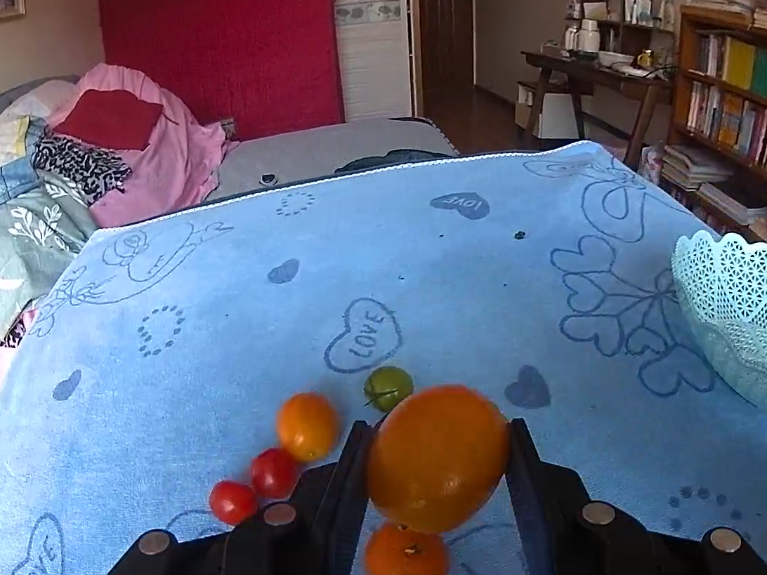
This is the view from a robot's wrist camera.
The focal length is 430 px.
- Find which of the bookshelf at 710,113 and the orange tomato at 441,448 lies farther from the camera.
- the bookshelf
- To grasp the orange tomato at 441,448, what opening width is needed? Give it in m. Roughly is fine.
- approximately 0.03 m
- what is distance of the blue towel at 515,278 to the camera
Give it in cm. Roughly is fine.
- approximately 37 cm
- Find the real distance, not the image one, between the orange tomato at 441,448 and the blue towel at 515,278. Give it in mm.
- approximately 285 mm
